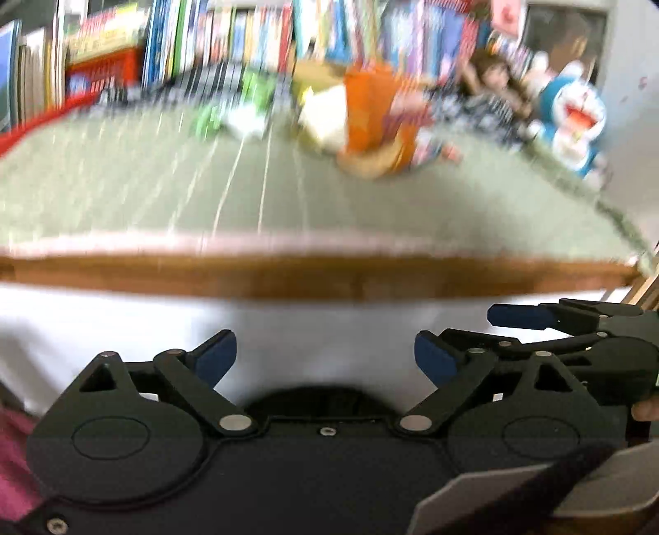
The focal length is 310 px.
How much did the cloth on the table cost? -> I can't tell what the cloth cost from a photo.
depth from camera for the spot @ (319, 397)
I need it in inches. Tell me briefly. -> The spot @ (319, 397) appears at a camera distance of 15.1 inches.
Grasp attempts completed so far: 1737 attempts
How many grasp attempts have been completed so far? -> 1737 grasp attempts have been completed so far.
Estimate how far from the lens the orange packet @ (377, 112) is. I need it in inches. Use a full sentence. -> Seen from the camera, the orange packet @ (377, 112) lies at a depth of 10.5 inches.
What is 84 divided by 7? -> It's 12.
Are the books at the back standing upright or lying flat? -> Most of the books at the back are standing upright in a row.
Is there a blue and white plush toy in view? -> Yes, a blue and white plush toy sits at the right side of the table.
